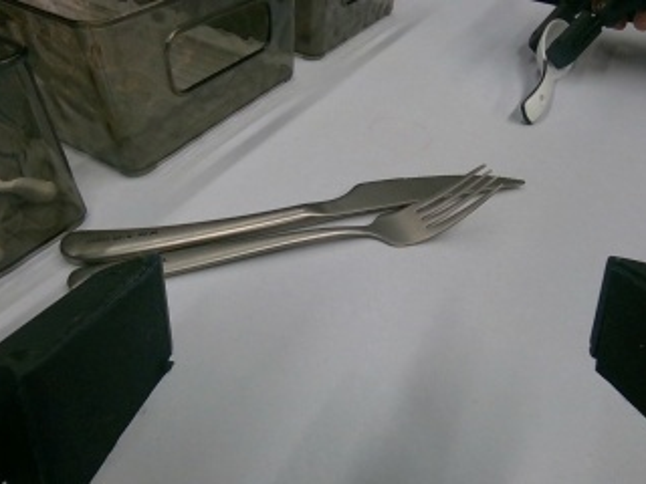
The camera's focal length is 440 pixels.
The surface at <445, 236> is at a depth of 21.1 centimeters.
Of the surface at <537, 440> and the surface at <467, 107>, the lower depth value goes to the surface at <537, 440>.
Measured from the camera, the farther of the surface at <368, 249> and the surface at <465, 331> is the surface at <368, 249>.
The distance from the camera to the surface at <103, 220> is 20.5 centimeters.
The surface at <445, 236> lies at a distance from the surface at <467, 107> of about 13.4 centimeters.
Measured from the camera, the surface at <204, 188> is 22.5 centimeters away.
